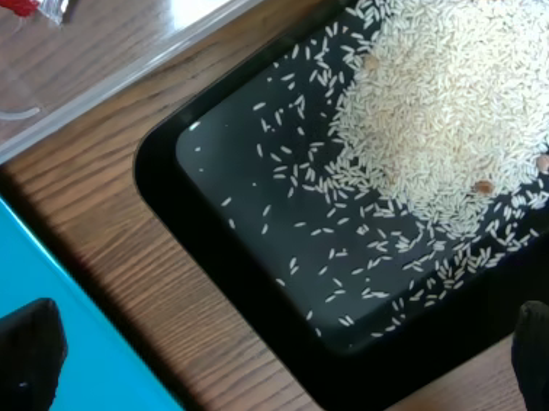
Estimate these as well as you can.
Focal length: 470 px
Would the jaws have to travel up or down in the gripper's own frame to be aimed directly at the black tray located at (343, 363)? Down.
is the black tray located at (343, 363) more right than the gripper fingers Yes.
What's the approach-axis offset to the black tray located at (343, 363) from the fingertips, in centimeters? 12.9 cm.
